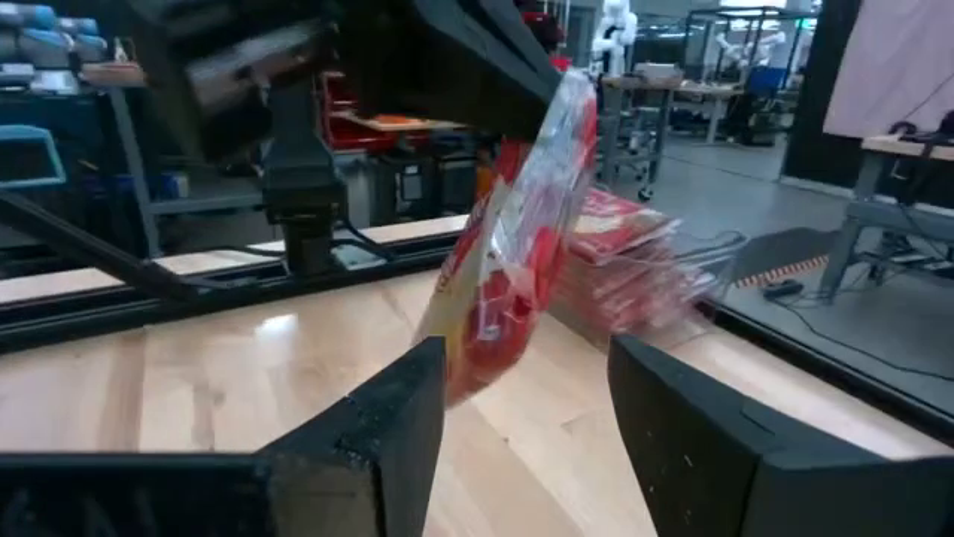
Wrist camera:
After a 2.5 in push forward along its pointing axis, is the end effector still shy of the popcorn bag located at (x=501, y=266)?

No

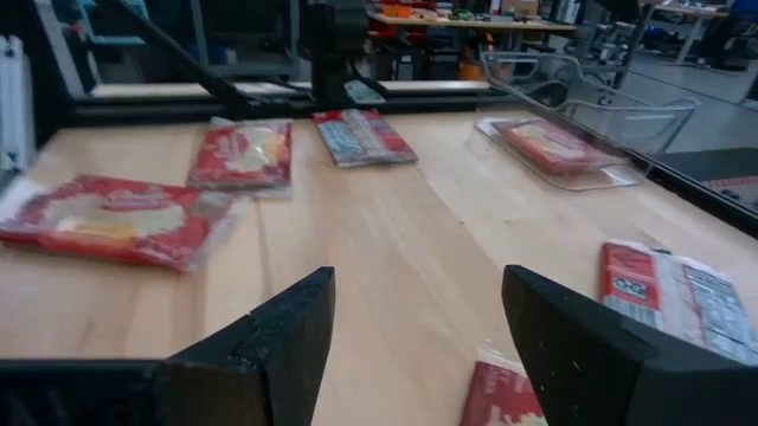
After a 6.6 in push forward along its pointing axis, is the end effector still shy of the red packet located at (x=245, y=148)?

Yes

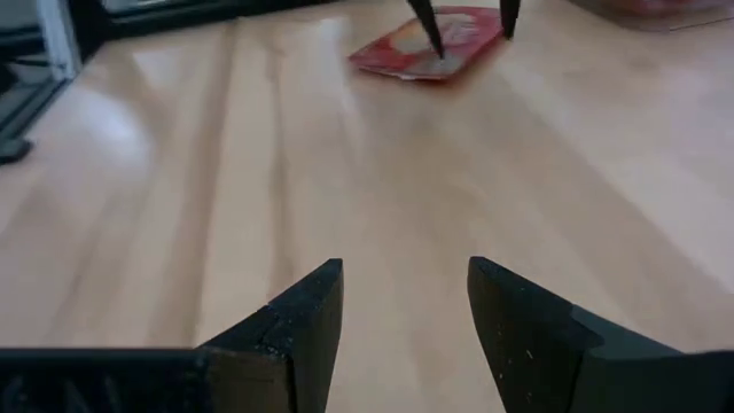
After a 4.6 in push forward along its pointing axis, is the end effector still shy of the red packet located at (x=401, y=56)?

Yes

